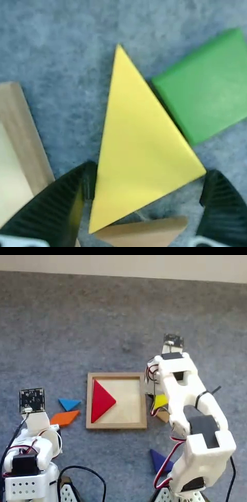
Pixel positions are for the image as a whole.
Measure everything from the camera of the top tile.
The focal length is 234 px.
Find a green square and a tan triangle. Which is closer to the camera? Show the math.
Green square: pixel (210, 86), depth ≈ 9.1 cm
Tan triangle: pixel (138, 234), depth ≈ 12.1 cm
Depths: 9.1 < 12.1
Closer: green square
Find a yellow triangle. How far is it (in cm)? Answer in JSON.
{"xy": [140, 145], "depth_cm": 9.9}
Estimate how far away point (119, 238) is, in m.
0.123
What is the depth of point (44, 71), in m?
0.100
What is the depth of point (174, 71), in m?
0.091
